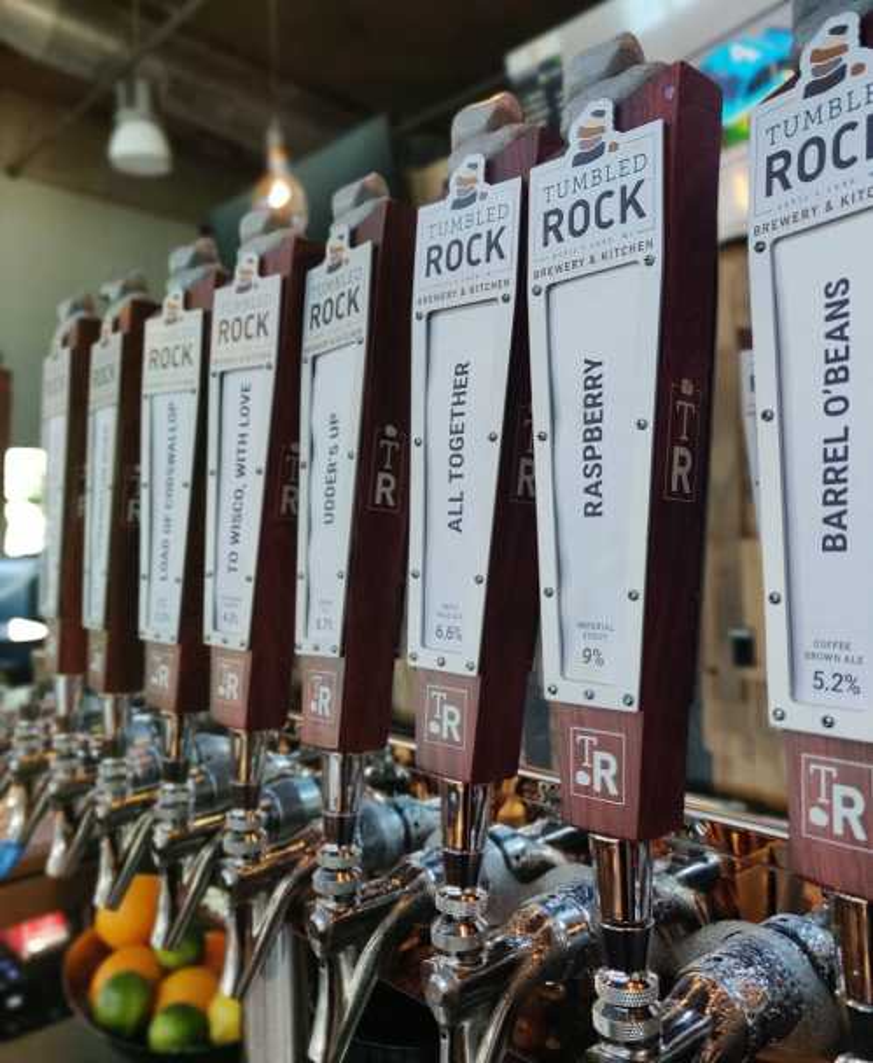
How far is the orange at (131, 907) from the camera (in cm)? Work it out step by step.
Edges: (134, 876), (134, 946)
Physical span: about 7.9 cm
Span in pixels = 946 - 876 = 70 px
Focal length: about 980 px
Distance = focal length * physical span / span in pixels = 980 * 7.9 / 70 = 110.6 cm
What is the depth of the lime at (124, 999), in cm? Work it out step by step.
Edges: (124, 970), (124, 1035)
Physical span: about 6.6 cm
Span in pixels = 1035 - 970 = 65 px
Distance = focal length * physical span / span in pixels = 980 * 6.6 / 65 = 99.5 cm
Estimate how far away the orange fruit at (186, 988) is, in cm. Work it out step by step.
Edges: (159, 987), (217, 987)
Physical span: about 6.0 cm
Span in pixels = 217 - 159 = 58 px
Distance = focal length * physical span / span in pixels = 980 * 6.0 / 58 = 101.4 cm
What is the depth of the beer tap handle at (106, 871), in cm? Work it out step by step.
Edges: (108, 833), (102, 908)
Physical span: about 7.4 cm
Span in pixels = sqrt((108 - 102)^2 + (908 - 833)^2) = 75 px
Distance = focal length * physical span / span in pixels = 980 * 7.4 / 75 = 96.7 cm
